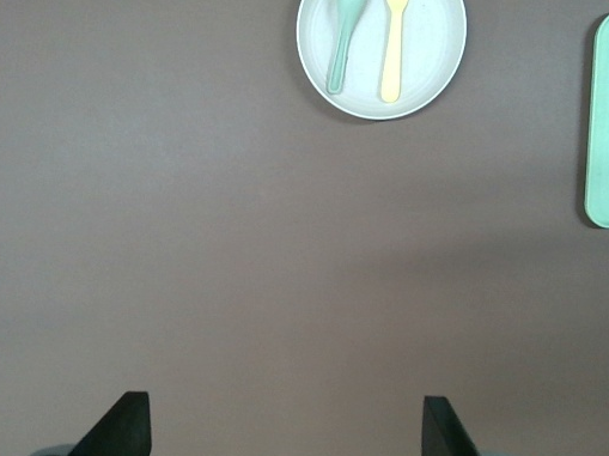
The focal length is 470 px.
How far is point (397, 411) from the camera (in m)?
0.654
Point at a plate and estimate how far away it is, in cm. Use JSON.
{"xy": [436, 14], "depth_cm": 55.5}
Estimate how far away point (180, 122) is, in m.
0.580
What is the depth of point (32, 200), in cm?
59.9
